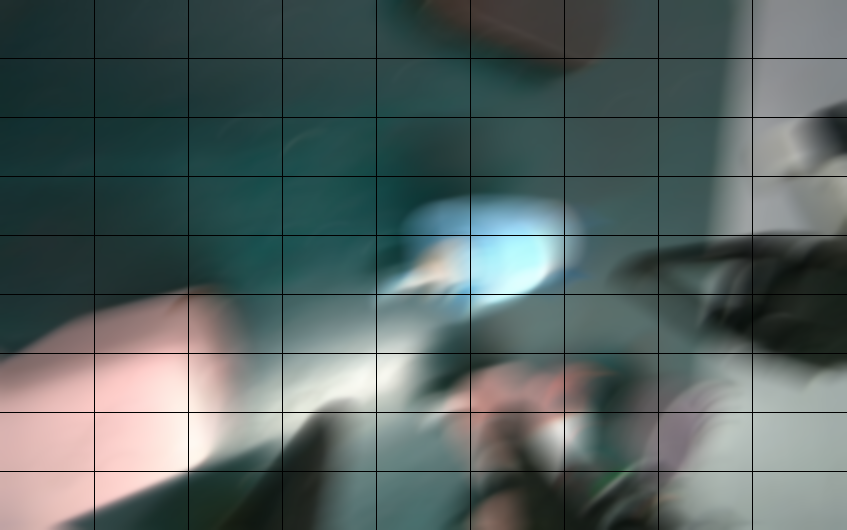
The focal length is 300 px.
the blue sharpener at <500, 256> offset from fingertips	4.3 cm right; 1.8 cm up; 8.0 cm forward
